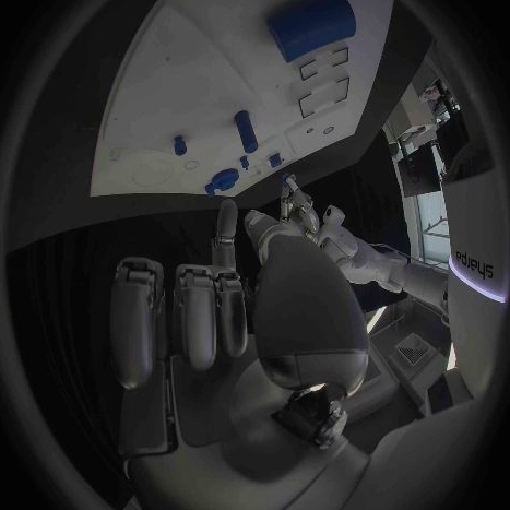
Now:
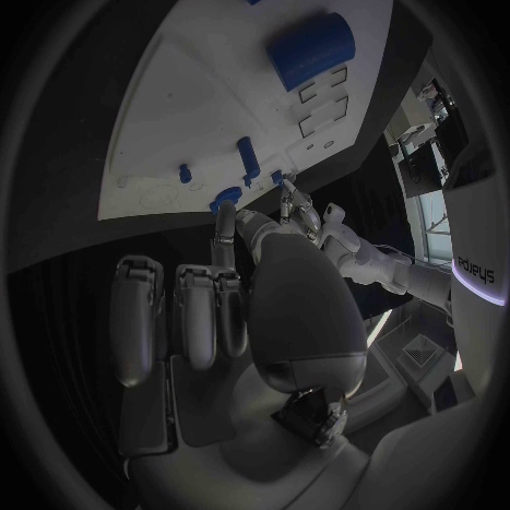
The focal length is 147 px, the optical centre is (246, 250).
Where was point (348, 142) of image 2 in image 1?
[348, 131]
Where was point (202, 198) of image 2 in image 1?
[198, 178]
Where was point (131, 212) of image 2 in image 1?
[125, 189]
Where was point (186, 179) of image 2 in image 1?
[180, 151]
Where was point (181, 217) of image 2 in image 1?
[176, 199]
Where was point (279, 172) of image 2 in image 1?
[277, 155]
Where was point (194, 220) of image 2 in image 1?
[190, 203]
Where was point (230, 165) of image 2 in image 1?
[228, 141]
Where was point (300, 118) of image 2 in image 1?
[301, 96]
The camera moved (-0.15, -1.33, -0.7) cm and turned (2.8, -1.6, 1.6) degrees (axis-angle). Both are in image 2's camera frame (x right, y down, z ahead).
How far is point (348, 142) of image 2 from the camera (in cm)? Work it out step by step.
In image 1: (348, 131)
Lens distortion: too large to triangulate
Estimated depth ≈ 26.6 cm
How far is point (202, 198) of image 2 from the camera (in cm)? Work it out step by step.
In image 1: (198, 178)
Lens distortion: too large to triangulate
Estimated depth ≈ 28.4 cm
